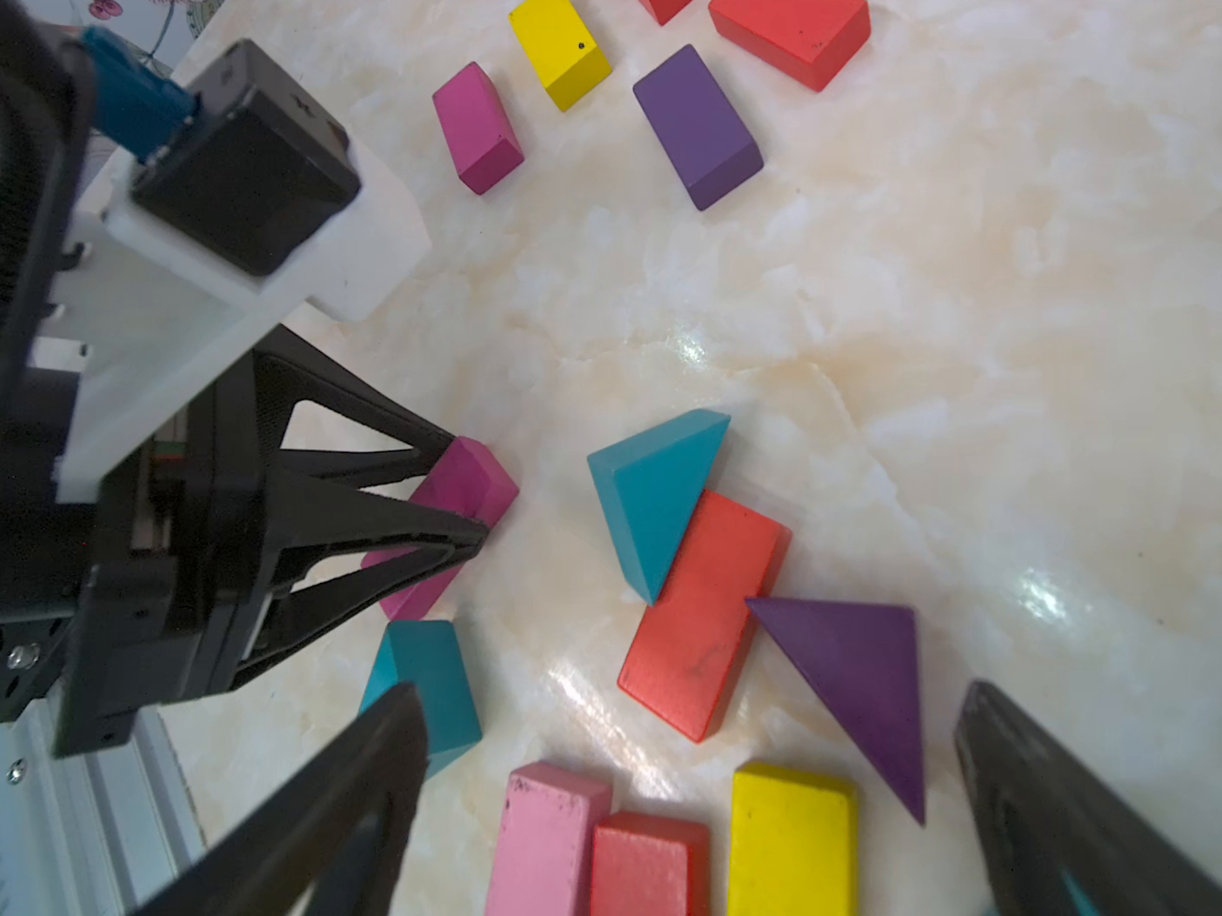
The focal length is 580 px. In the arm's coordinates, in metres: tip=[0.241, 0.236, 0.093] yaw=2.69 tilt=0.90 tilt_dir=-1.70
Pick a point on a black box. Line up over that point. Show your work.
Black box: at (244, 163)
Spot straight below the gripper: (797, 690)
Offset right in the picture ≈ -0.060 m
Offset up in the picture ≈ 0.080 m
Picture right, in the arm's axes = (cos(yaw), sin(yaw)) = (cos(2.69), sin(2.69)) = (-0.900, 0.436)
Picture up, in the arm's axes = (-sin(yaw), cos(yaw)) = (-0.436, -0.900)
Move = offset right × picture right + offset up × picture up = -0.060 × (-0.900, 0.436) + 0.080 × (-0.436, -0.900) = (0.019, -0.098) m
Goal = tip + move = (0.241, 0.236) + (0.019, -0.098) = (0.260, 0.138) m
Distance to move = √(0.019² + (-0.098)²) = 0.100 m
Already lined up (within 0.02 m)? 0.100 ≥ 0.02, so no
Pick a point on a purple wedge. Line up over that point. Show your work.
Purple wedge: at (858, 678)
Spot straight below the gripper: (797, 690)
Offset right in the picture ≈ 0.021 m
Offset up in the picture ≈ 0.005 m
Picture right, in the arm's axes = (cos(yaw), sin(yaw)) = (cos(2.69), sin(2.69)) = (-0.900, 0.436)
Picture up, in the arm's axes = (-sin(yaw), cos(yaw)) = (-0.436, -0.900)
Move = offset right × picture right + offset up × picture up = 0.021 × (-0.900, 0.436) + 0.005 × (-0.436, -0.900) = (-0.021, 0.005) m
Goal = tip + move = (0.241, 0.236) + (-0.021, 0.005) = (0.220, 0.241) m
Distance to move = √((-0.021)² + 0.005²) = 0.022 m
Already lined up (within 0.02 m)? 0.022 ≥ 0.02, so no
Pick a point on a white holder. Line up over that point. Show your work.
White holder: at (170, 297)
Spot straight below the gripper: (797, 690)
Offset right in the picture ≈ -0.094 m
Offset up in the picture ≈ 0.069 m
Picture right, in the arm's axes = (cos(yaw), sin(yaw)) = (cos(2.69), sin(2.69)) = (-0.900, 0.436)
Picture up, in the arm's axes = (-sin(yaw), cos(yaw)) = (-0.436, -0.900)
Move = offset right × picture right + offset up × picture up = -0.094 × (-0.900, 0.436) + 0.069 × (-0.436, -0.900) = (0.055, -0.103) m
Goal = tip + move = (0.241, 0.236) + (0.055, -0.103) = (0.296, 0.133) m
Distance to move = √(0.055² + (-0.103)²) = 0.117 m
Already lined up (within 0.02 m)? 0.117 ≥ 0.02, so no
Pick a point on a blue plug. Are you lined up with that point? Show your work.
Blue plug: at (133, 103)
Spot straight below the gripper: (797, 690)
Offset right in the picture ≈ -0.070 m
Offset up in the picture ≈ 0.085 m
Picture right, in the arm's axes = (cos(yaw), sin(yaw)) = (cos(2.69), sin(2.69)) = (-0.900, 0.436)
Picture up, in the arm's axes = (-sin(yaw), cos(yaw)) = (-0.436, -0.900)
Move = offset right × picture right + offset up × picture up = -0.070 × (-0.900, 0.436) + 0.085 × (-0.436, -0.900) = (0.026, -0.107) m
Goal = tip + move = (0.241, 0.236) + (0.026, -0.107) = (0.267, 0.129) m
Distance to move = √(0.026² + (-0.107)²) = 0.110 m
Lined up (within 0.02 m)? 0.110 ≥ 0.02, so no
